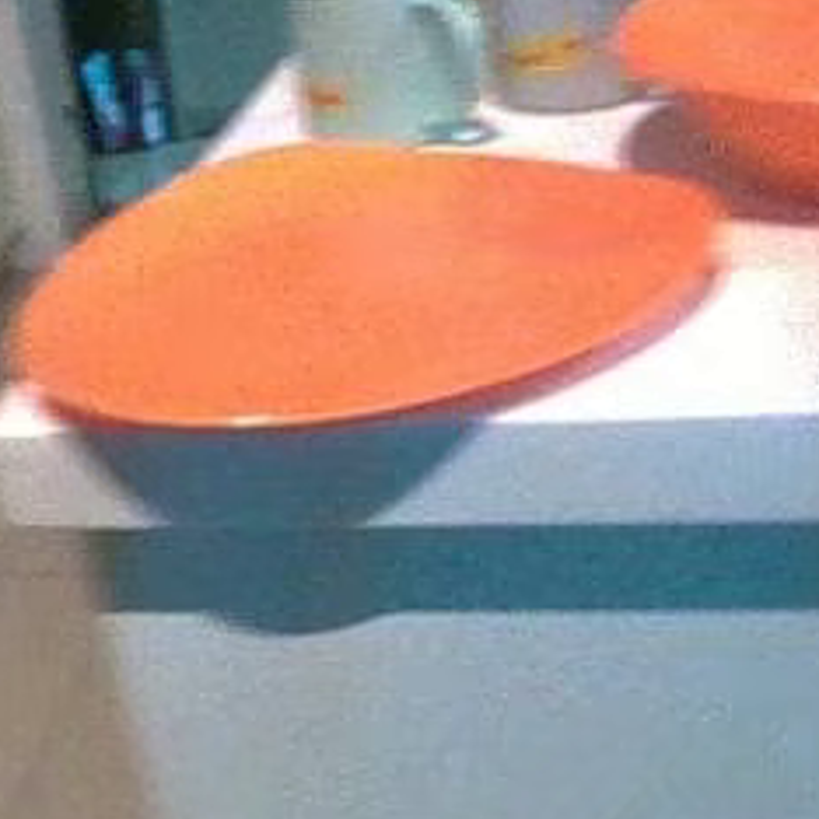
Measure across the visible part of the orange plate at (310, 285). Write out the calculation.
Physical span: about 22.8 cm
Edges: (36, 285), (715, 285)
Apparent span = 715 - 36 = 679 px
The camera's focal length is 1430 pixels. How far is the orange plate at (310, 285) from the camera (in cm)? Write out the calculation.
Distance = focal length * physical span / apparent span = 1430 * 22.8 / 679 = 48.0 cm
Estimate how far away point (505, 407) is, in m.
0.391
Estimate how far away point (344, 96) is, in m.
0.628
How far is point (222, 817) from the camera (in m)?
0.485
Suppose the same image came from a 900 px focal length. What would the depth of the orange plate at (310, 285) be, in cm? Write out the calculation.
Distance = focal length * physical span / apparent span = 900 * 22.8 / 679 = 30.2 cm
